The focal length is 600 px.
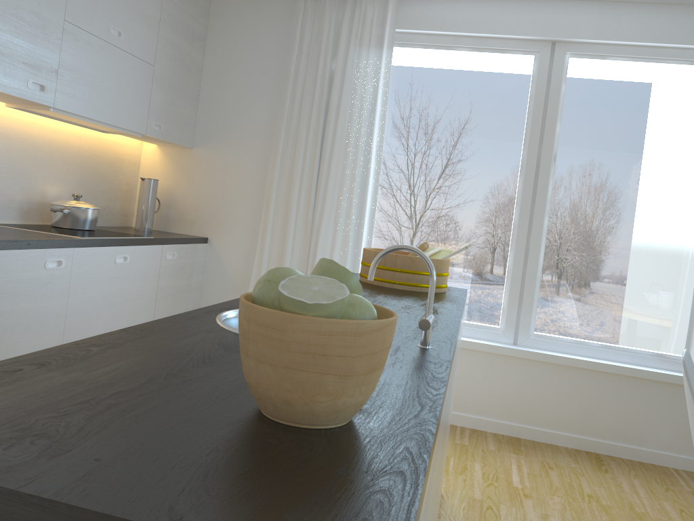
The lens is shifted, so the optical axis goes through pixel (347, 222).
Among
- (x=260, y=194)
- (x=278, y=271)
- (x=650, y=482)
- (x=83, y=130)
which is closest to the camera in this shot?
(x=278, y=271)

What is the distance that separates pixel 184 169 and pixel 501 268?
7.42 ft

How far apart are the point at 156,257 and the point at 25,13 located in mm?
1475

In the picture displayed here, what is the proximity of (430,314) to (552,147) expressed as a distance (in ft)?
9.05

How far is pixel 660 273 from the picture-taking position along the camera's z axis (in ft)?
11.9

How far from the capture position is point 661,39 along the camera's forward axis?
3.56 m

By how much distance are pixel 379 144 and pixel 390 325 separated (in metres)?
3.23

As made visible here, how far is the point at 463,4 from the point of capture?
3813mm

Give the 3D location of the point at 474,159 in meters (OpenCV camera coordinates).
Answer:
(0.82, -0.41, 3.87)

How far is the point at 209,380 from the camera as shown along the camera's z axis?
2.83 feet

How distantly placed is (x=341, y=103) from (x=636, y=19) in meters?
1.84

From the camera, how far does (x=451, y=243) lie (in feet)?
12.8

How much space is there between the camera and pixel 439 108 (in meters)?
3.93

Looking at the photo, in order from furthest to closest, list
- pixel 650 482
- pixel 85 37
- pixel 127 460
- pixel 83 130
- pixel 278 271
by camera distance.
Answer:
pixel 83 130 → pixel 650 482 → pixel 85 37 → pixel 278 271 → pixel 127 460

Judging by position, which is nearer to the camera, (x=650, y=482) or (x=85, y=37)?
(x=85, y=37)

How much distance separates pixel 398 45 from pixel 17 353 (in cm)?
284

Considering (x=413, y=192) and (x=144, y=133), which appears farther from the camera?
(x=413, y=192)

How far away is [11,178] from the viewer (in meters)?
3.15

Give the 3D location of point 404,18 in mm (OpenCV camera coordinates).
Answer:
(376, -1323, 3893)

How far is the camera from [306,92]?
3.96 metres

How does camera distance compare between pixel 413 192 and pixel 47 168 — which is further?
pixel 413 192

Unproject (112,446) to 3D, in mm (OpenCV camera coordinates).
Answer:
(-236, 225, 605)

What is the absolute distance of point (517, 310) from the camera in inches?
150
